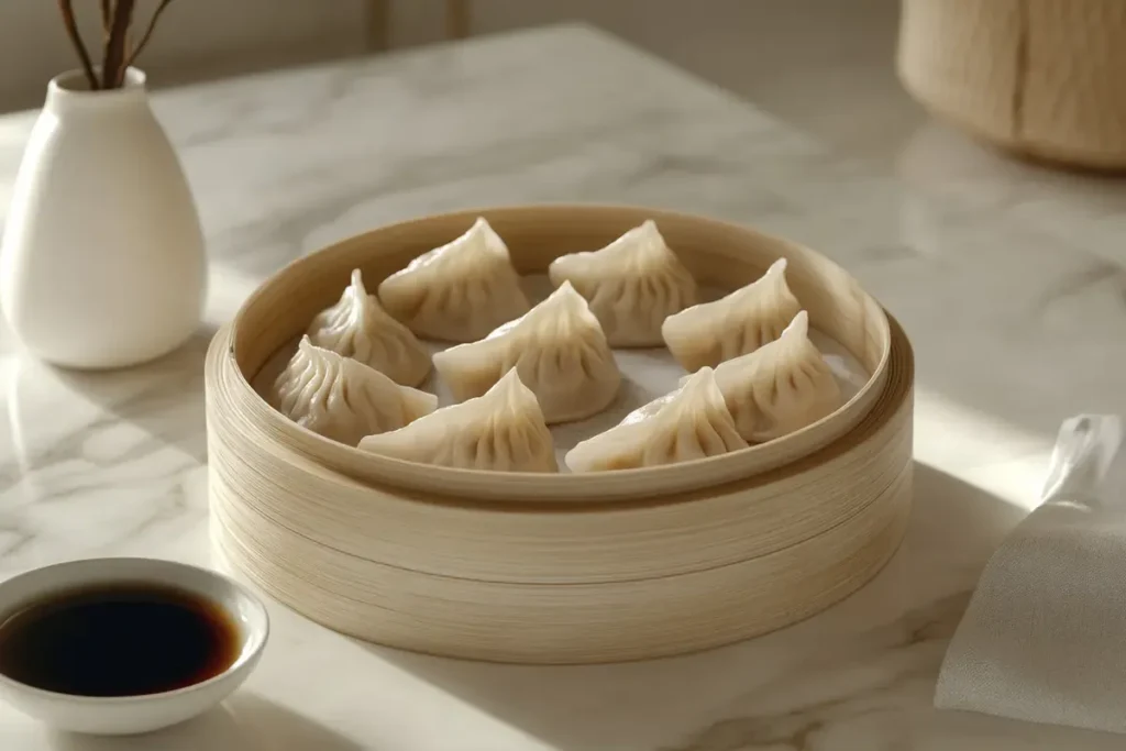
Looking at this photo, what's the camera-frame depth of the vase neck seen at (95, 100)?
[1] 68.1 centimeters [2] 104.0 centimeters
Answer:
[2]
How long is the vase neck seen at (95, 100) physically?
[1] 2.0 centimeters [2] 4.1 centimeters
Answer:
[2]
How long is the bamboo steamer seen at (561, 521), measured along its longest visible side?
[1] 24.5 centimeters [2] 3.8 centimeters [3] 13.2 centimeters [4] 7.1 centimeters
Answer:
[1]
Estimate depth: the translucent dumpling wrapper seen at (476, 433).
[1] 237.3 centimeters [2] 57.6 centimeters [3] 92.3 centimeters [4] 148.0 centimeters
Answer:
[3]
